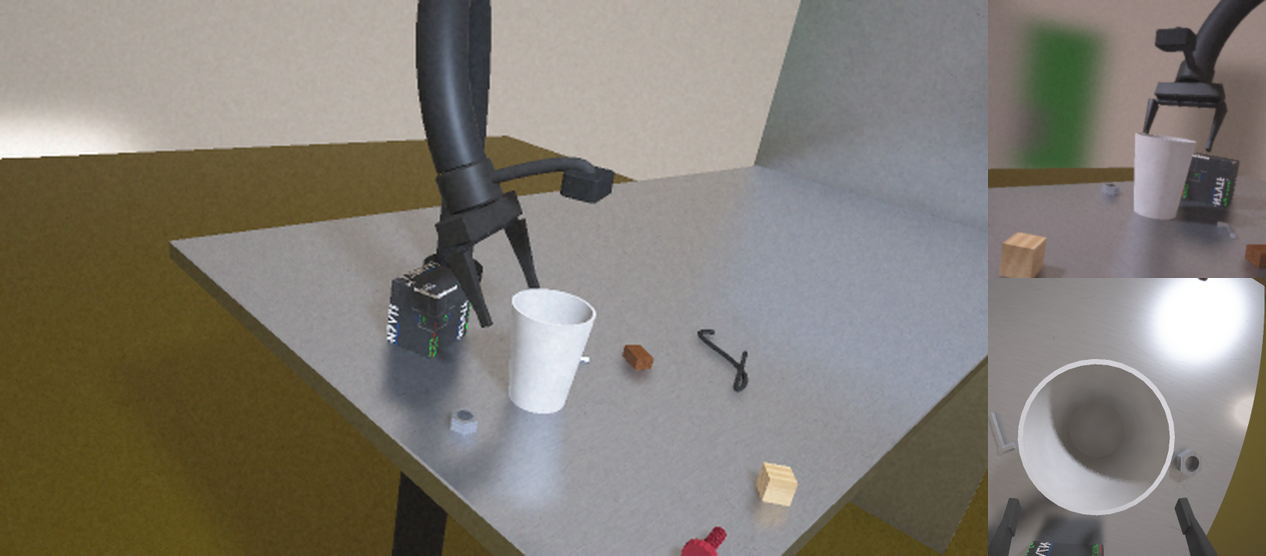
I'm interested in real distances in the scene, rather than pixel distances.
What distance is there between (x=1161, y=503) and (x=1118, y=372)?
17.0 cm

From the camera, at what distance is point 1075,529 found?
22.7 centimetres

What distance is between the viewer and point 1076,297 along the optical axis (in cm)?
22.9

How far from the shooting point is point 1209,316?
25.0cm

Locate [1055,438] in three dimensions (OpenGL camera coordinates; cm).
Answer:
(-5.7, -1.7, -17.5)

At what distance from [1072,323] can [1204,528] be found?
28.8cm

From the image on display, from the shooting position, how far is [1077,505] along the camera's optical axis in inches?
4.80

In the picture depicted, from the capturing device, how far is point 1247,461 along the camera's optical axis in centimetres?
127.2

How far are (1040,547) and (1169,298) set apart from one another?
324mm

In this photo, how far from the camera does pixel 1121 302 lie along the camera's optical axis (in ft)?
0.774

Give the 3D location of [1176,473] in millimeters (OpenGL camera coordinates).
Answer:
(56, -61, -242)

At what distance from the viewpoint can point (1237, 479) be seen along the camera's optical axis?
126.1cm

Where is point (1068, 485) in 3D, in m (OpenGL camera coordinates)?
(-0.038, -0.046, -0.142)

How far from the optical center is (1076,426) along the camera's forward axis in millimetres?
224

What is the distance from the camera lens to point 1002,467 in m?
0.217
